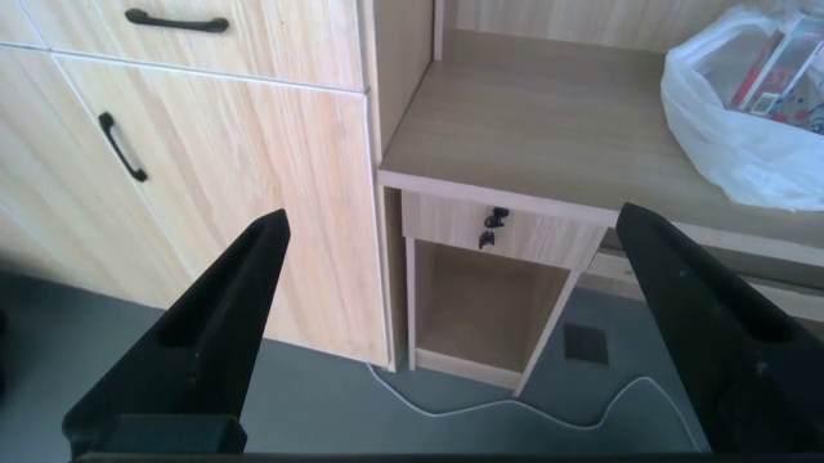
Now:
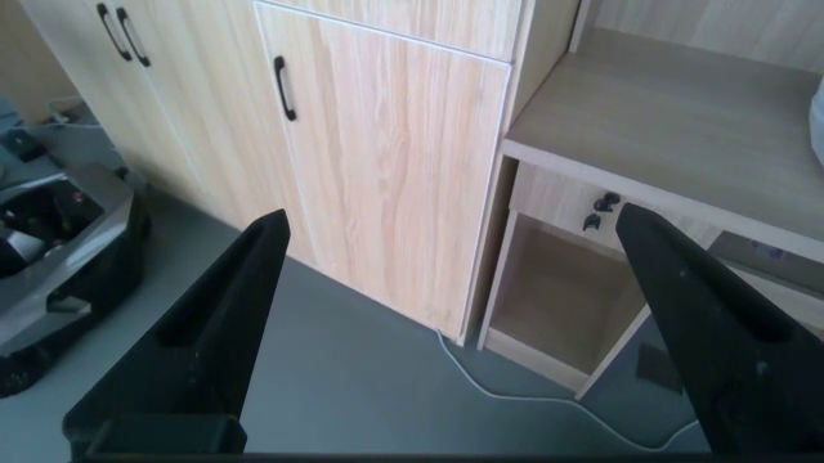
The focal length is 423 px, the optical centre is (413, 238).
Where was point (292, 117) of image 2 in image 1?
[142, 177]
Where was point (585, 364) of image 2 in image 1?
[515, 364]
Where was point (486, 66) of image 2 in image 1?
[339, 98]
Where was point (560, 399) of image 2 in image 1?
[499, 401]
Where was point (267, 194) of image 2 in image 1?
[142, 260]
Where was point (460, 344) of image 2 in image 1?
[391, 369]
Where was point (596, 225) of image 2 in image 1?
[492, 241]
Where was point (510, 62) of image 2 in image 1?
[364, 91]
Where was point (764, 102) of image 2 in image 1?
[622, 87]
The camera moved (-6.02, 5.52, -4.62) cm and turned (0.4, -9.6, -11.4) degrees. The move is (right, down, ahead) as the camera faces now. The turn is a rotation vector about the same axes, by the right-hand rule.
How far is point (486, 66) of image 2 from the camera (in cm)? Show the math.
Match in image 1: (339, 98)
Lens distortion: small
Without the rotation = (339, 98) rotated by (-0.4, 9.6, 11.4) degrees = (439, 98)
Disparity in x = 439 − 486 = -47 px
Pixels from centre = 439 − 413 = 26 px
Depth = (focal length × move right − pixels from centre × move ahead) ÷ disparity = (423 × (-6.02) − 26 × (-4.62)) ÷ (-47) = (-2546.46 − (-120.12)) ÷ (-47) = -2426.34 ÷ (-47) = 51.6 cm
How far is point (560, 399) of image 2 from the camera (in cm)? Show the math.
Match in image 1: (499, 401)
Lens distortion: small
Without the rotation = (499, 401) rotated by (-0.4, 9.6, 11.4) degrees = (539, 433)
Disparity in y = 433 − 399 = 34 px
Pixels from centre = 433 − 238 = 195 px
Depth = (focal length × move down − pixels from centre × move ahead) ÷ disparity = (423 × 5.52 − 195 × (-4.62)) ÷ 34 = (2334.96 − (-900.9)) ÷ 34 = 3235.86 ÷ 34 = 95.2 cm
